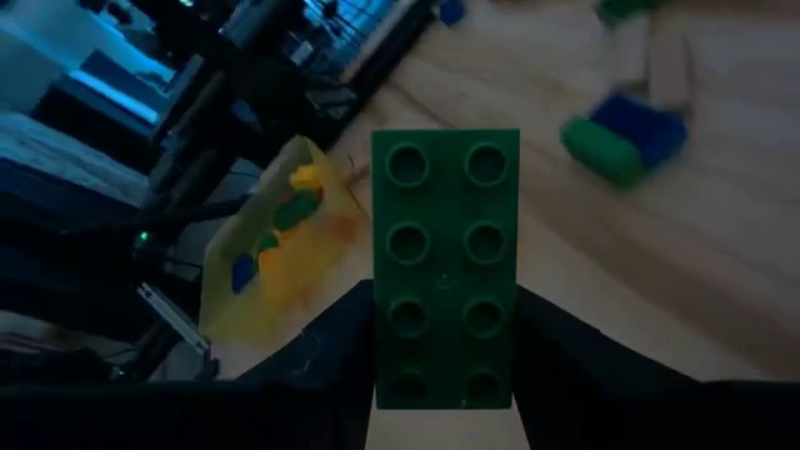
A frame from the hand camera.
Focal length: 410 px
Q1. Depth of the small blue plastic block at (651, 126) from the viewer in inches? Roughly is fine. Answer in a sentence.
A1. In this image, the depth of the small blue plastic block at (651, 126) is roughly 11 inches.

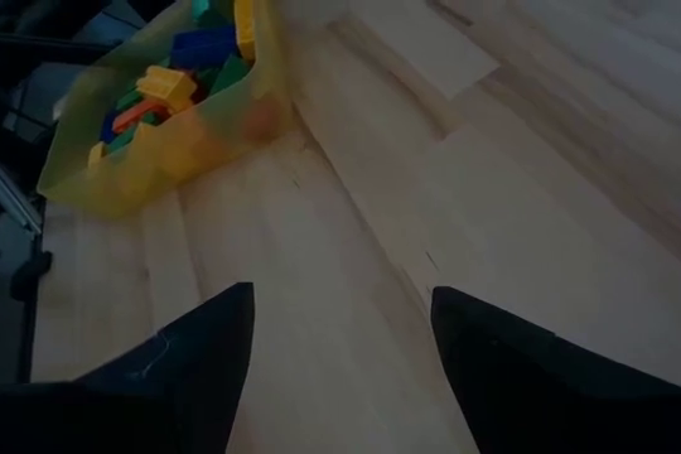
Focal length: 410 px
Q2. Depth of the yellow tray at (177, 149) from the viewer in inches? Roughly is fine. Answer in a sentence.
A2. In this image, the depth of the yellow tray at (177, 149) is roughly 14 inches.

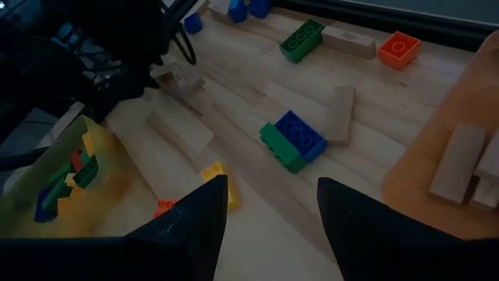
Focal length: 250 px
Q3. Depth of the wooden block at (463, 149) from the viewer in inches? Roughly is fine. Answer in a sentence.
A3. In this image, the depth of the wooden block at (463, 149) is roughly 9 inches.

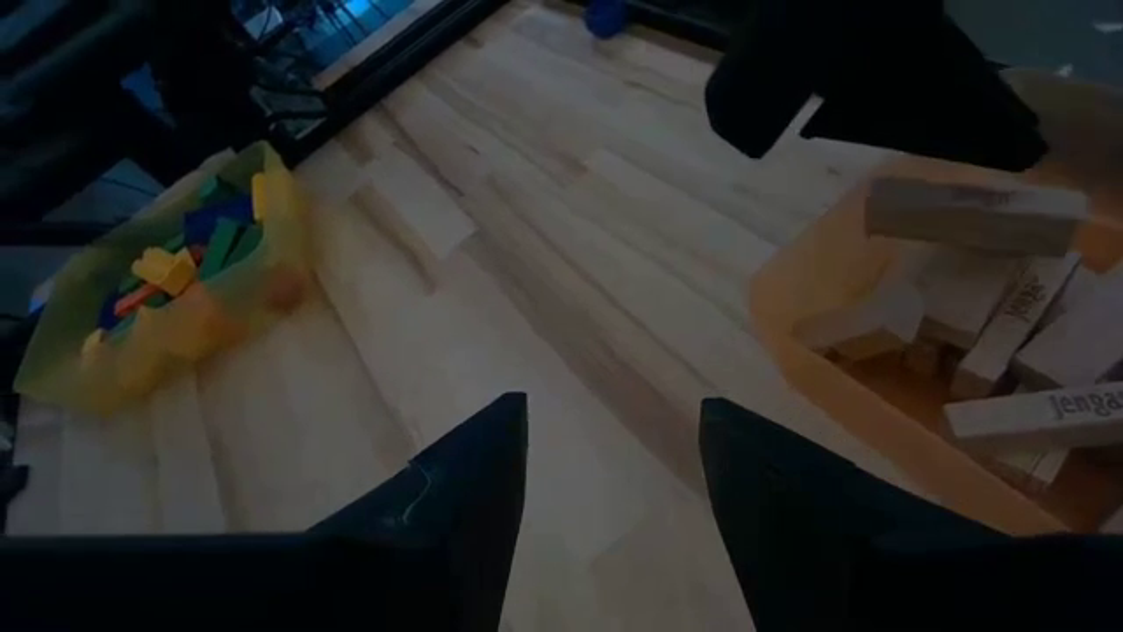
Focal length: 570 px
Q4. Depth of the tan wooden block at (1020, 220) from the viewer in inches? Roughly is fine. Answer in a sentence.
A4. In this image, the depth of the tan wooden block at (1020, 220) is roughly 9 inches.

